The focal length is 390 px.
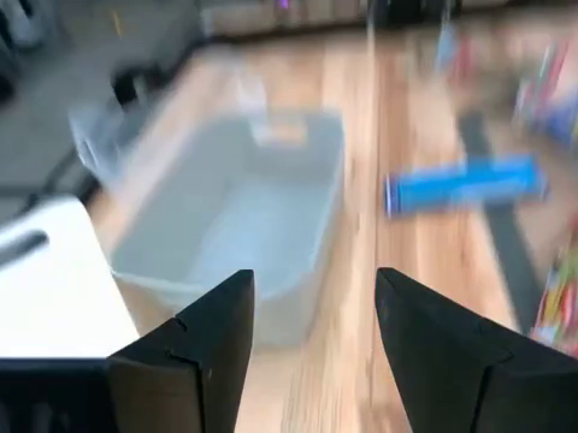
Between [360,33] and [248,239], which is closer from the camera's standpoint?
[248,239]

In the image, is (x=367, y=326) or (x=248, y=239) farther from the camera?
(x=248, y=239)

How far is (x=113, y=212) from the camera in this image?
433 mm

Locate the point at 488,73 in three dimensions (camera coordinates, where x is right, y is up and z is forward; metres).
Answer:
(0.245, 0.176, 0.482)

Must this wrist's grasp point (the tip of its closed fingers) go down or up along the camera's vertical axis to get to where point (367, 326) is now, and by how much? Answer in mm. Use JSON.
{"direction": "down", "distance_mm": 62}

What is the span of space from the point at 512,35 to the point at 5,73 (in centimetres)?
379.0

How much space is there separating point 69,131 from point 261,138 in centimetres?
240.5

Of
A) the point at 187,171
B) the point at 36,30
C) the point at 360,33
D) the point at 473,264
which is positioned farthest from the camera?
the point at 36,30

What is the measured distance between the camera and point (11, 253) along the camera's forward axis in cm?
31.9

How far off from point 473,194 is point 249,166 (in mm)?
215

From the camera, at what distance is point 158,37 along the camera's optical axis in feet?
10.481

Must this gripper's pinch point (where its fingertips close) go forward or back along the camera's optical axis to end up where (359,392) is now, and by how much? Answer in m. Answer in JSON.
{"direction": "forward", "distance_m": 0.152}

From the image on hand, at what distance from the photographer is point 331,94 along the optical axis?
51.9 centimetres

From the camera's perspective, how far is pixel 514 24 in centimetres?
55.6

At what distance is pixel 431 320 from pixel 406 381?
0.021 m

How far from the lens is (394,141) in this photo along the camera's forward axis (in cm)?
43.1

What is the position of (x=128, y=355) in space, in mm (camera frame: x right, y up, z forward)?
(-25, -22, 59)

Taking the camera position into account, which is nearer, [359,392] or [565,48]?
[359,392]

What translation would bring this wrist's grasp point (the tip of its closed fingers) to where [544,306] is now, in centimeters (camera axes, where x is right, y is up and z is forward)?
(16.7, -4.1, 15.7)

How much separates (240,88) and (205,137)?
23.9 centimetres

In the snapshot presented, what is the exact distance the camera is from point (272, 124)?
0.367m

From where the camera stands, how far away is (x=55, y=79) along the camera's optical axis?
298.0 cm

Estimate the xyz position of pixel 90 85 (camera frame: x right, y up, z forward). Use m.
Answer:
(-1.426, 0.939, 2.767)

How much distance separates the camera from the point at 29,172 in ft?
6.915

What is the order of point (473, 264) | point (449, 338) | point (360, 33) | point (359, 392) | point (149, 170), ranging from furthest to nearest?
point (360, 33), point (149, 170), point (473, 264), point (359, 392), point (449, 338)

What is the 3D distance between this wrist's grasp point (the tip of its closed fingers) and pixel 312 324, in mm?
199

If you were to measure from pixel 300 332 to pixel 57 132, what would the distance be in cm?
260.9
